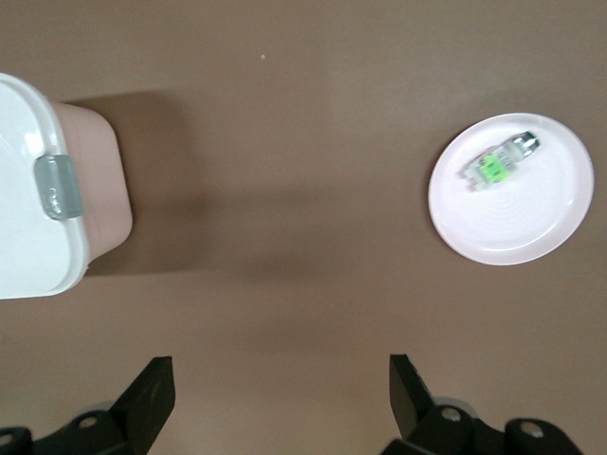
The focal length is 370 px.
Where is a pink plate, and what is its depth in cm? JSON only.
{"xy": [541, 228], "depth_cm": 45.7}
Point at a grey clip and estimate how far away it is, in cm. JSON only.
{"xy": [56, 186], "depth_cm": 36.9}
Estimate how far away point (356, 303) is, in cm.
51.9
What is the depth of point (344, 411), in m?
0.56
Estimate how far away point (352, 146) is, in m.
0.47
